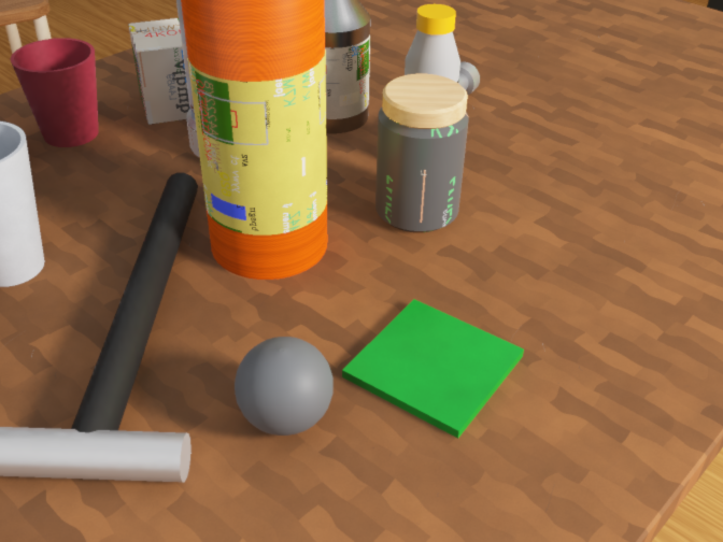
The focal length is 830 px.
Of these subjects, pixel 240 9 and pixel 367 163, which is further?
pixel 367 163

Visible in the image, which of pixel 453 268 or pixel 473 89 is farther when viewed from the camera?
pixel 473 89

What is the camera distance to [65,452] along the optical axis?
1.465 ft

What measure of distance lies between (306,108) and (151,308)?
0.17 m

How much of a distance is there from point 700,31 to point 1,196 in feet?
2.59

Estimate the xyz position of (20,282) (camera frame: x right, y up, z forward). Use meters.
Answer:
(-0.242, -0.008, 0.592)

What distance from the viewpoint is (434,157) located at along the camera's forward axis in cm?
59.8

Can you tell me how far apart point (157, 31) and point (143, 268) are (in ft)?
0.96

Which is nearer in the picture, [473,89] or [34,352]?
[34,352]

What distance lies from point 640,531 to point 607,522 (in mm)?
17

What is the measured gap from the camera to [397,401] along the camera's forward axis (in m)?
0.51

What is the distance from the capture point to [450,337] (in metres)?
0.55

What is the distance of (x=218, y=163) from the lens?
548 millimetres

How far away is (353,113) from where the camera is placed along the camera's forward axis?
2.489 feet

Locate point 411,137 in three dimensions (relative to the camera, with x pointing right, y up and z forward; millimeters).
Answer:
(35, 95, 589)

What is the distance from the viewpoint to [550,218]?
665 mm

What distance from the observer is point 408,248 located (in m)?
0.63
